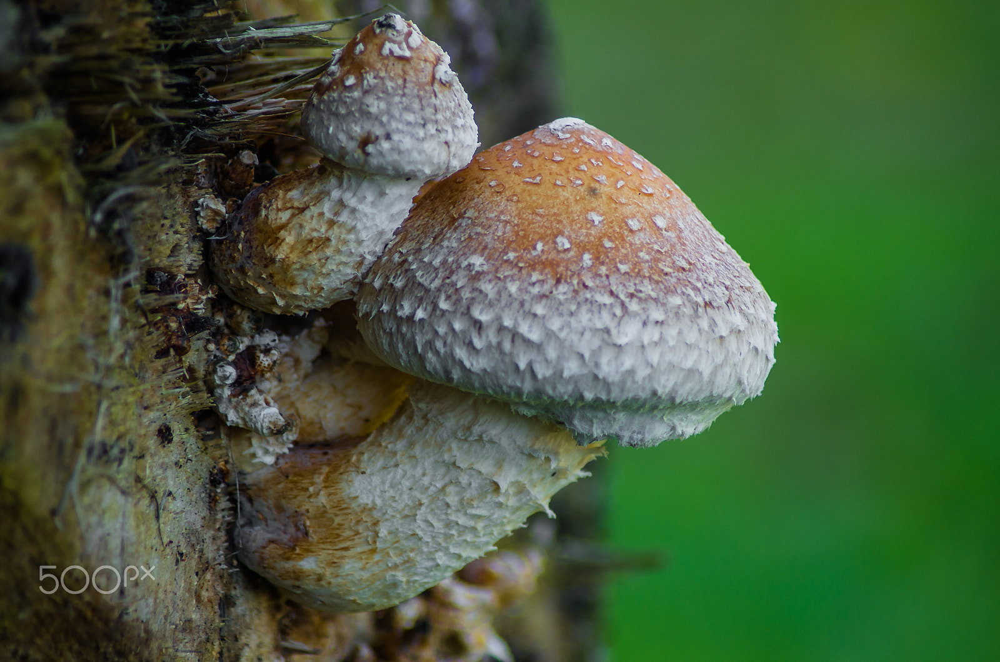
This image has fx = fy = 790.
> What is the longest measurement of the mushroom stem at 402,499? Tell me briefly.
It's 7.2 cm long.
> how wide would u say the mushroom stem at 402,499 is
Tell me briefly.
Just about 3.1 cm.
